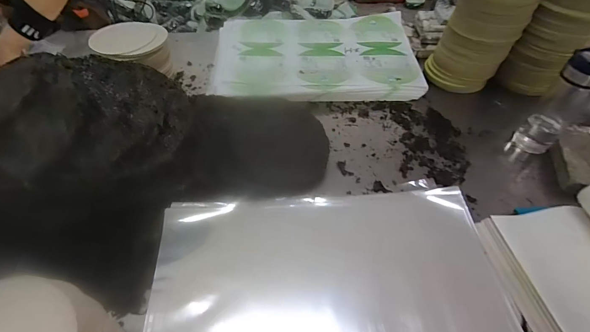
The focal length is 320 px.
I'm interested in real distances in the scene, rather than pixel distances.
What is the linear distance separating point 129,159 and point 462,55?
0.754 metres

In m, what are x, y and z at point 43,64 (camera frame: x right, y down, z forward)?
(-0.350, -0.141, 0.432)

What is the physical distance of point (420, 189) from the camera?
61.0cm

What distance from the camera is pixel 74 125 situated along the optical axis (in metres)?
0.397

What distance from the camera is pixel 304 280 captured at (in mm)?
625

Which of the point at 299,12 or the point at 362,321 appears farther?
the point at 299,12

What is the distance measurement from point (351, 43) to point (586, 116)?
0.562m

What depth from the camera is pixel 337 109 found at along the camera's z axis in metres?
0.757

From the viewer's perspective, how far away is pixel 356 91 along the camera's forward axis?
77.1 centimetres

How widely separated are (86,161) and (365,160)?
19.12 inches

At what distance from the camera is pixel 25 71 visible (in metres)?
0.419

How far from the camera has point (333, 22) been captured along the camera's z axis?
937mm

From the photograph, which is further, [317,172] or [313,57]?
[313,57]

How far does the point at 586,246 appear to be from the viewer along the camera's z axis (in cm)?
50.0

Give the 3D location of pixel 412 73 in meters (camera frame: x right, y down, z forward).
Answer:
(0.280, -0.219, 0.777)

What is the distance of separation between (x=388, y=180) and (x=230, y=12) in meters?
1.147

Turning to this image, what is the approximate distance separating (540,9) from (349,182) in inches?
21.50

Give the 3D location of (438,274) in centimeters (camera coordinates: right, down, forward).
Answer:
(22.4, 17.0, 51.6)

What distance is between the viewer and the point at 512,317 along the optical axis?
1.481 feet

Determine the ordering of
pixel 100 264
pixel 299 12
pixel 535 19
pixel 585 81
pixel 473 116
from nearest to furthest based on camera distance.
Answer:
pixel 100 264 < pixel 585 81 < pixel 535 19 < pixel 473 116 < pixel 299 12

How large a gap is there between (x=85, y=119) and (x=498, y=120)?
2.830ft

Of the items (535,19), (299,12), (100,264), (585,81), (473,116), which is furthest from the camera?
(299,12)

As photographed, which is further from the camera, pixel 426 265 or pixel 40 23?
pixel 40 23
